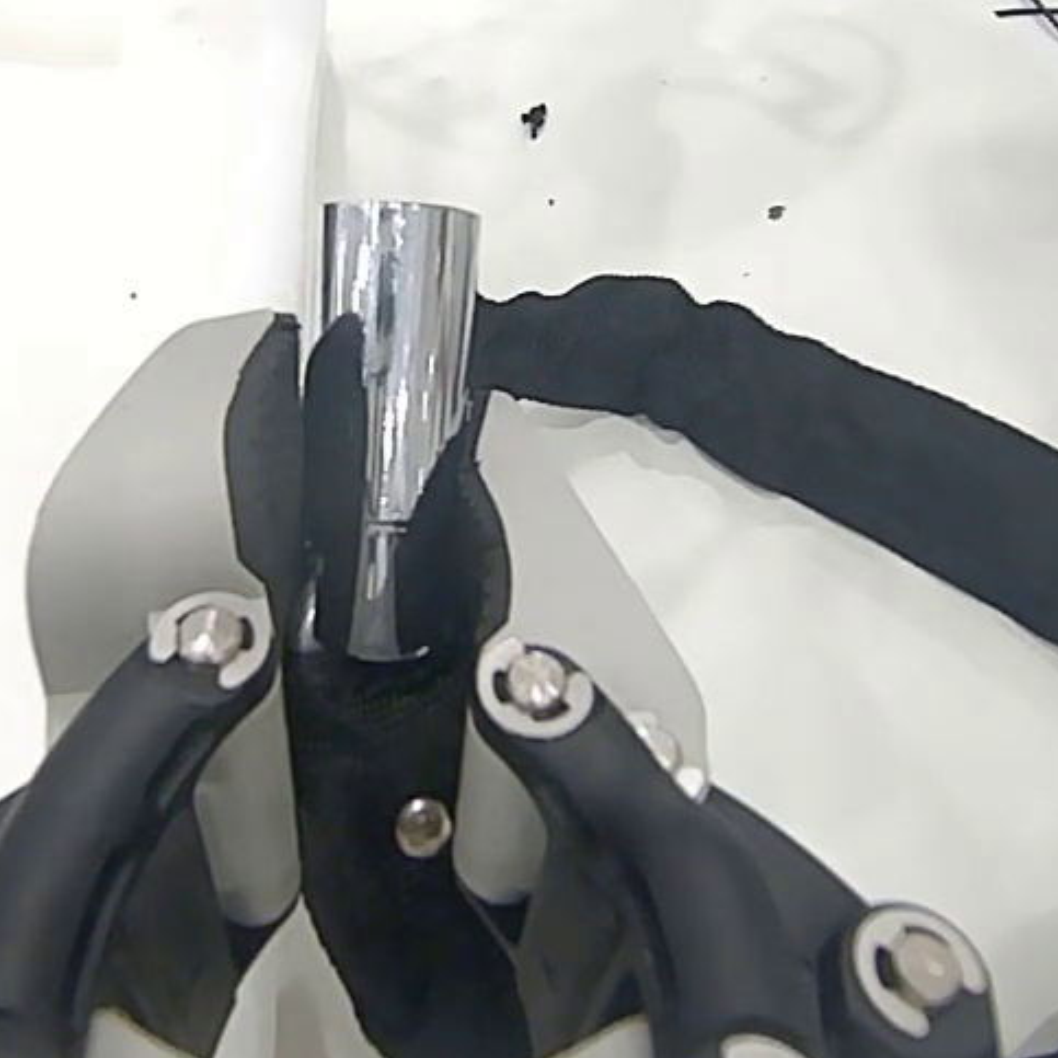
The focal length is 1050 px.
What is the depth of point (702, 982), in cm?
6.6
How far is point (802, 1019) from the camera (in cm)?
6.6
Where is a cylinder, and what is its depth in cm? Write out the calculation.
Location: (395, 301)
Edge pixels: (375, 660), (396, 203)
Apparent size = √((396 - 375)² + (660 - 203)²) = 457 px
Physical size ≈ 5.0 cm
Depth = focal length × physical size / apparent size = 1050 × 5.0 / 457 = 11.5 cm
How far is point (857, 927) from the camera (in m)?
0.073
